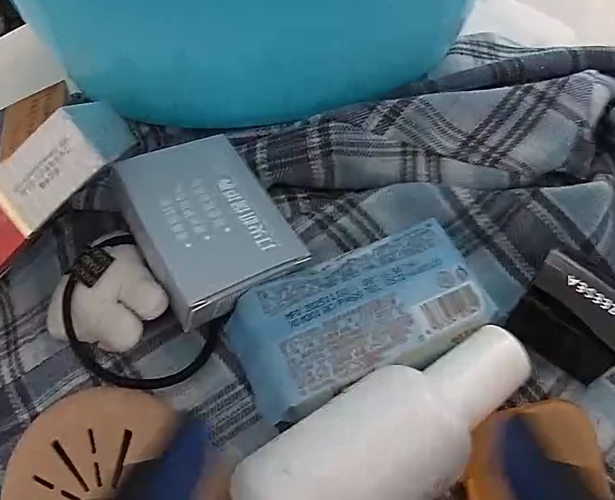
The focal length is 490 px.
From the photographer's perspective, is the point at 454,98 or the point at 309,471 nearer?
the point at 309,471

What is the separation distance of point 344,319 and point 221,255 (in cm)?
4.4

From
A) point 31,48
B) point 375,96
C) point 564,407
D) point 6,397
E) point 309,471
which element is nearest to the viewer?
point 309,471

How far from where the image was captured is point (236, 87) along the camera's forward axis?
17.4cm

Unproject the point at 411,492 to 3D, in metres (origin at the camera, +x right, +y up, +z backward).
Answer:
(0.025, -0.060, -0.109)

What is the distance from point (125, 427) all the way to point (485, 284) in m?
0.135

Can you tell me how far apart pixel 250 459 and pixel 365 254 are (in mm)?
74

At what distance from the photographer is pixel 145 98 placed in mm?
183

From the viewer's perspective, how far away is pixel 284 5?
0.139 meters

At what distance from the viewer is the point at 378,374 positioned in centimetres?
12.9

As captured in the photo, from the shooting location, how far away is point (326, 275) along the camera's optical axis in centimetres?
15.4

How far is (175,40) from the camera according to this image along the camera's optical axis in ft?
0.492

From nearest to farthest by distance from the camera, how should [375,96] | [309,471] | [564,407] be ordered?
1. [309,471]
2. [564,407]
3. [375,96]

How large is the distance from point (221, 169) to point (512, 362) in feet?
0.387

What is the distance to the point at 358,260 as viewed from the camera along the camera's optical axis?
0.511 feet

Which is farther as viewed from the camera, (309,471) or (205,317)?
(205,317)

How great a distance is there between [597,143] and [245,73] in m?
0.162

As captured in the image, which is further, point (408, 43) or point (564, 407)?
point (408, 43)

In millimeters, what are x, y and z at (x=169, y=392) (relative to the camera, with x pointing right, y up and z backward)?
(-47, -47, -156)

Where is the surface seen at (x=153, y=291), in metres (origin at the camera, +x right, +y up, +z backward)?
(-0.048, -0.012, -0.147)

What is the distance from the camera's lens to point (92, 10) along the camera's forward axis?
140mm

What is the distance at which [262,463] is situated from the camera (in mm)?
112

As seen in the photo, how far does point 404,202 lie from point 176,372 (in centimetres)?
10.3
